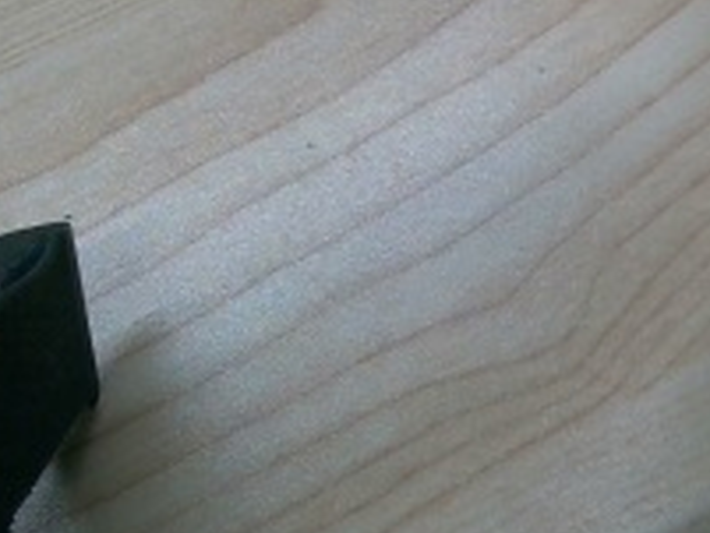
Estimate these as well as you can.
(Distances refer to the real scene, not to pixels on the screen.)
How much is the distance from the spot at pixel (482, 400) to the spot at pixel (231, 351)? Reply in plain English.
Answer: About 32 mm.
Let me know the depth of the spot at pixel (482, 400). Reply in plain English.
Answer: Depth: 92 mm.
Tell me how far into the scene the spot at pixel (231, 351) sits, measured from the camera. Reply in plain English.
Answer: Looks like 97 mm.
Camera distance of the spot at pixel (97, 118)? Reply in plain English.
Answer: The camera is 112 mm from the spot at pixel (97, 118).
